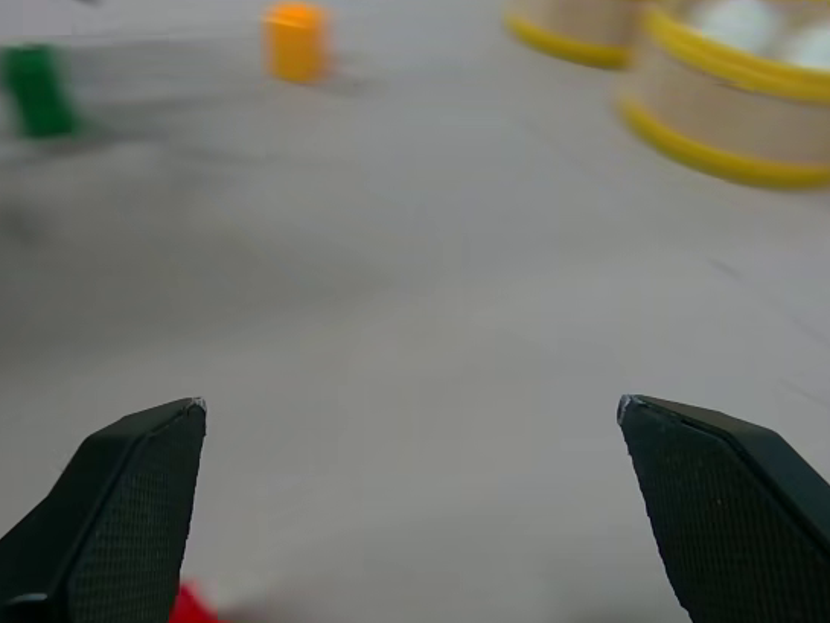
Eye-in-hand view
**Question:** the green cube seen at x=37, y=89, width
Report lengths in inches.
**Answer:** 1.1 in

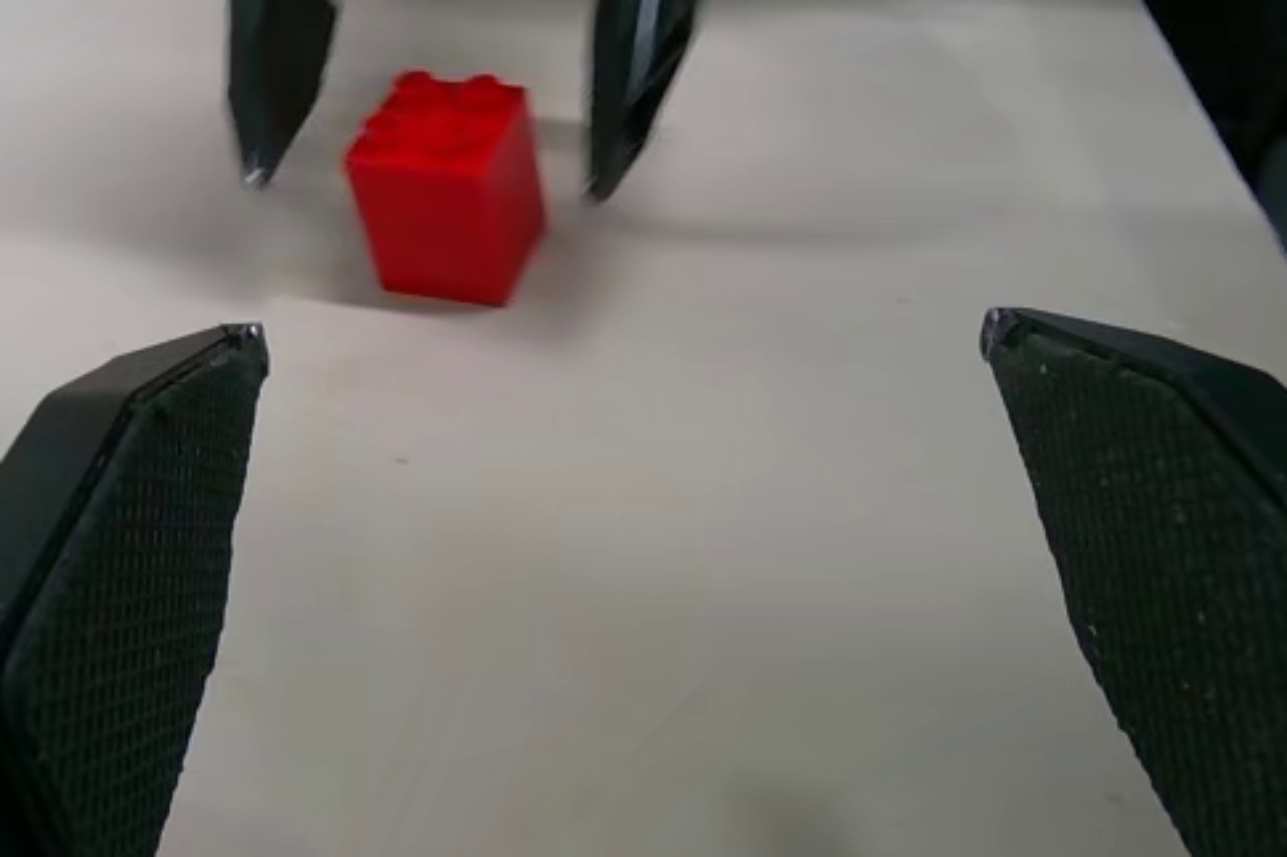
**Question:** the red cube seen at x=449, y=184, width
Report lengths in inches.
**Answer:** 1.7 in

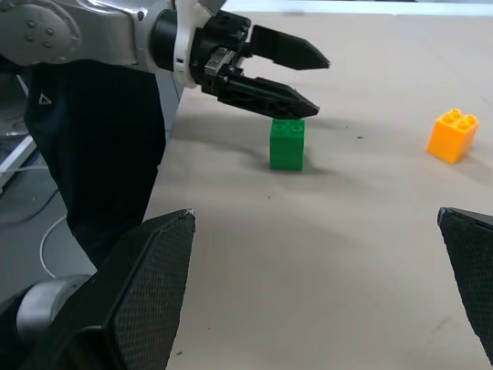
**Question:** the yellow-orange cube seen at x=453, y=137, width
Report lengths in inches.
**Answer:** 1.7 in

